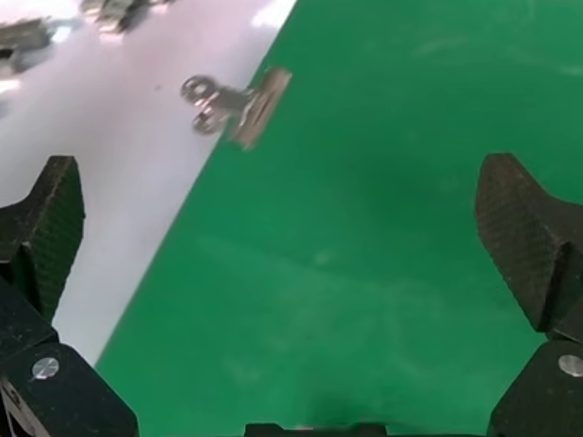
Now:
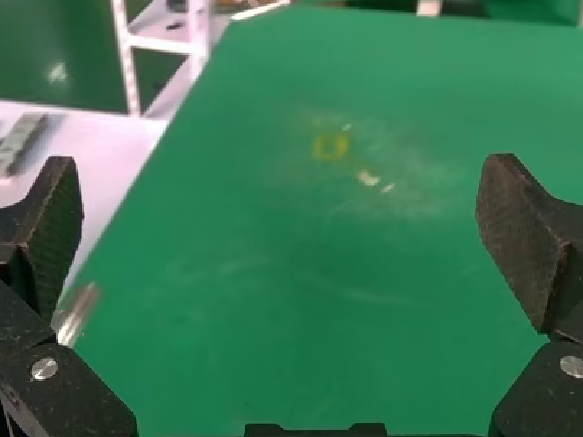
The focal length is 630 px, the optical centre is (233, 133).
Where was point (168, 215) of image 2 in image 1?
[350, 6]
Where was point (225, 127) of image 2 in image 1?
out of view
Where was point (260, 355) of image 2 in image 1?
[470, 128]
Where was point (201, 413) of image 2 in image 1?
[411, 180]
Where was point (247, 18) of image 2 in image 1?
out of view
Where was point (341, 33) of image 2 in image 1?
out of view
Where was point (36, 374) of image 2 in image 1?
on the gripper
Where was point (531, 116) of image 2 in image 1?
out of view
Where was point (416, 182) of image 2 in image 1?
out of view
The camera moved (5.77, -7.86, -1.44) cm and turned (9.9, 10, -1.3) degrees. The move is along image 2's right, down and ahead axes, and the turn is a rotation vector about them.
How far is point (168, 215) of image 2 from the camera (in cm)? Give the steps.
In image 1: (350, 6)
Lens distortion: small
With the camera's turn undone = (350, 6) rotated by (-9.9, -10, 1.3) degrees = (239, 119)
Shift in y = 119 - 215 = -96 px
Pixels from centre = 119 - 133 = -14 px
Depth = (focal length · move down - pixels from centre · move ahead) / shift = (630 · (-7.86) - (-14) · (-1.44)) / (-96) = (-4951.8 - 20.16) / (-96) = -4971.96 / (-96) = 51.8 cm
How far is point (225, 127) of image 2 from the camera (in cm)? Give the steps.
In image 1: out of view, so can't triangulate
Depth by eye ≈ 60.5 cm
